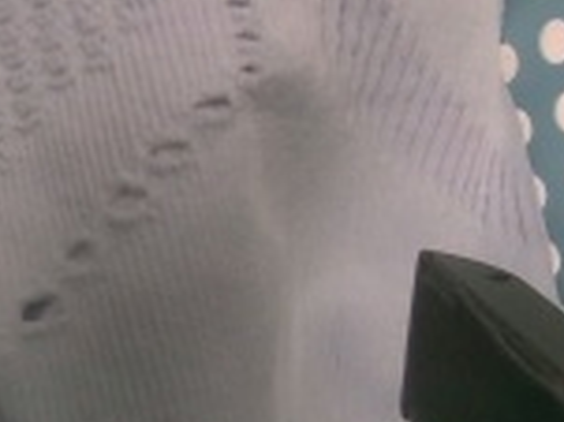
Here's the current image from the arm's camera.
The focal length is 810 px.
The direct distance between the spot at (502, 196) and the garment located at (177, 98) works out to 104 mm.
The distance of the spot at (539, 13) from the spot at (72, 319) is about 138 mm.
Along the camera's viewing axis, the garment located at (177, 98) is 84 mm out.
The camera is separated from the spot at (28, 128) by 81 mm.
The real-world distance between the spot at (487, 166) and the spot at (28, 128) is approximately 107 mm.
